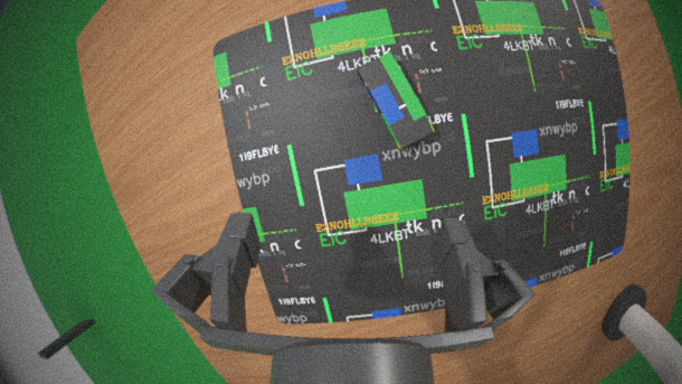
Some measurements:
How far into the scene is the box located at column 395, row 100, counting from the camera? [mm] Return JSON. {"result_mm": 200}
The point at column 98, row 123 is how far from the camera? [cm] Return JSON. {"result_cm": 26.4}
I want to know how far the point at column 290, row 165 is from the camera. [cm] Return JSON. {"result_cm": 24.4}
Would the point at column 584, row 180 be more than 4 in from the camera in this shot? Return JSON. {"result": true}
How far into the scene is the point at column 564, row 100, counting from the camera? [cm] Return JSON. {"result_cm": 19.8}
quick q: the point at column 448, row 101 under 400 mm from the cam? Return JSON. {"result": true}
